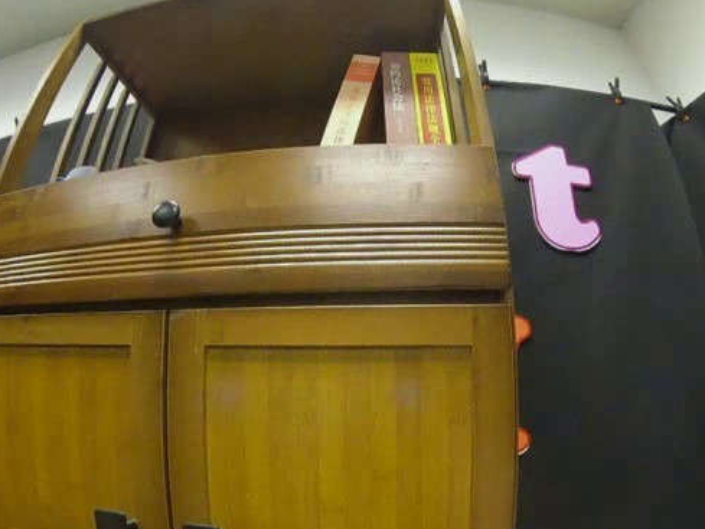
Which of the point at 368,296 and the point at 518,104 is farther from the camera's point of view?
the point at 518,104

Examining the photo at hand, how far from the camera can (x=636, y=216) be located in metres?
0.941

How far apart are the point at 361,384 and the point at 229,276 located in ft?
0.492

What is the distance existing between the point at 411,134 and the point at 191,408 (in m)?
0.460

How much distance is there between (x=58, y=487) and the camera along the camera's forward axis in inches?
12.98

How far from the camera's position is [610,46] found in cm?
159.4

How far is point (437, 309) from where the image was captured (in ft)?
1.161

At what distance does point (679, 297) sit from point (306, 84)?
95.7cm

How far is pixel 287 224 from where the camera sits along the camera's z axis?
1.295 feet

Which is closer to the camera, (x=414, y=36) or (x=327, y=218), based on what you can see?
(x=327, y=218)

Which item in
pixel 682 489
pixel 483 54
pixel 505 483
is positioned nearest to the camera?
pixel 505 483

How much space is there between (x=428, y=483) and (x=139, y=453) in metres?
0.252

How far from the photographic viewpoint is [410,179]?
0.404 metres

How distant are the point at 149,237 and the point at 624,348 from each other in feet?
2.942

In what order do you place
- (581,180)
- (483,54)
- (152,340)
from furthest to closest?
(483,54) > (581,180) > (152,340)

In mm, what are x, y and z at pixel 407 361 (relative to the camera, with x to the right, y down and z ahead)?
(43, 84, 346)

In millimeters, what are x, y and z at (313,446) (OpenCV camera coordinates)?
(-31, 159, 331)

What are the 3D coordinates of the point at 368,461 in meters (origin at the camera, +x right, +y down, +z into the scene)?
(0.012, 0.170, 0.322)

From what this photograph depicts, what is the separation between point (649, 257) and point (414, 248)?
81.7cm

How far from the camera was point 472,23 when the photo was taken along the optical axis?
1592 millimetres

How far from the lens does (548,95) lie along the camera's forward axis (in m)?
1.097

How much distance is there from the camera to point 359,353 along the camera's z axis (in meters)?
0.352

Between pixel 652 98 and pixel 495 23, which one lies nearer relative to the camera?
pixel 652 98
